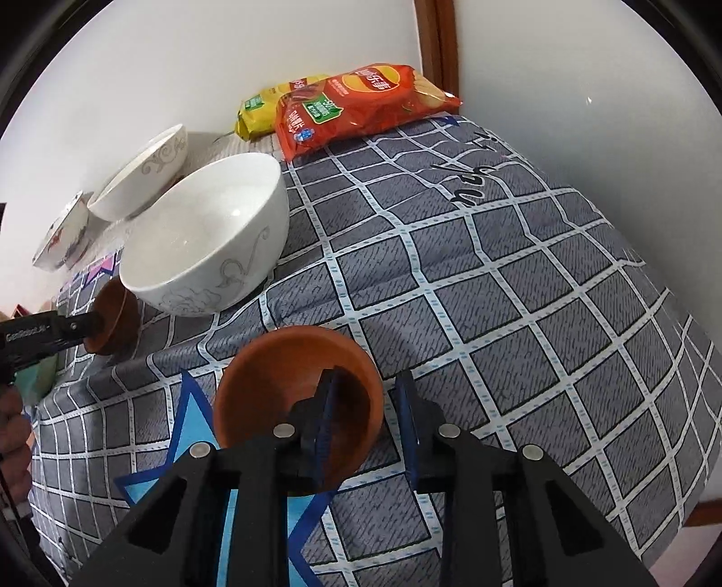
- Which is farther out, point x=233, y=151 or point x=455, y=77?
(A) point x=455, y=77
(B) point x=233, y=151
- A
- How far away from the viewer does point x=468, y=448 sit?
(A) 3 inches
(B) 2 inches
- A
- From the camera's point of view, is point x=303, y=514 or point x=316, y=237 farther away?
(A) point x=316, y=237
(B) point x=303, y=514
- A
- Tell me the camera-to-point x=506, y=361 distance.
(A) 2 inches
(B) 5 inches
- B
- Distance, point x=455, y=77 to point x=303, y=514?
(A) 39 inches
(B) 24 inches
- B
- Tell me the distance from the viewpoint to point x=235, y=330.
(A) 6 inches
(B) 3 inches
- A
